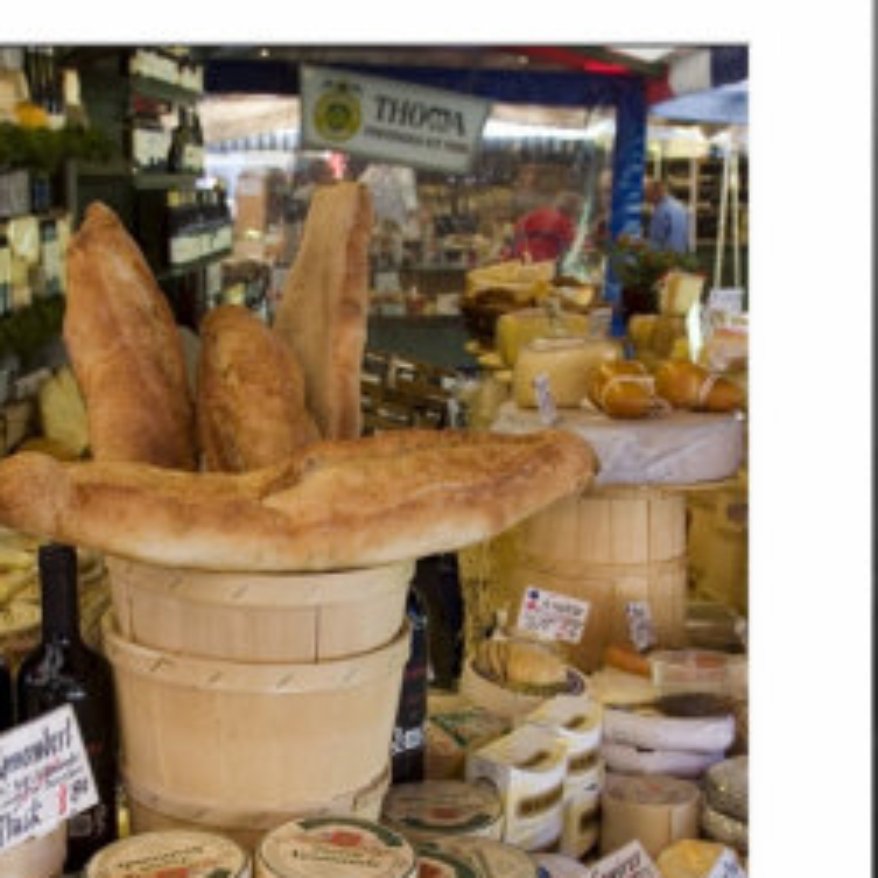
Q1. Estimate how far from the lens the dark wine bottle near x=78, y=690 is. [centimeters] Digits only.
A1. 183.6

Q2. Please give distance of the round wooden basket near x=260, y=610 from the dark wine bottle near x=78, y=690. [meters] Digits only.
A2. 0.221

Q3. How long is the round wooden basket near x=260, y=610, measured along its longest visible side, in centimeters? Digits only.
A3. 20.8

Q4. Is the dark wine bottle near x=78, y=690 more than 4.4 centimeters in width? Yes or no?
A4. yes

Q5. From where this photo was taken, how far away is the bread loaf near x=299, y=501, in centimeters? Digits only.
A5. 162.4

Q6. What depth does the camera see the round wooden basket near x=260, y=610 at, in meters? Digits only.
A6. 1.682

